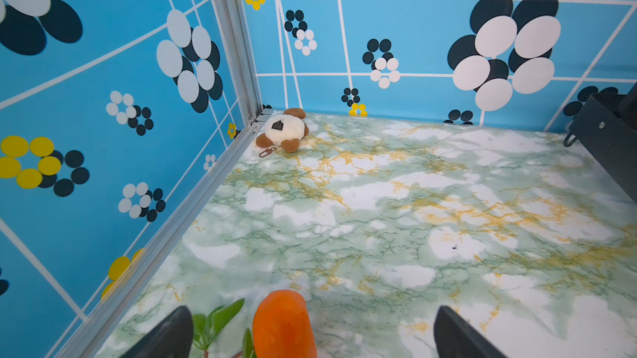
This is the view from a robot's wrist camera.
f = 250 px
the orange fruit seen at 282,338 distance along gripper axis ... 2in.
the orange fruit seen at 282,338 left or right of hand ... Left.
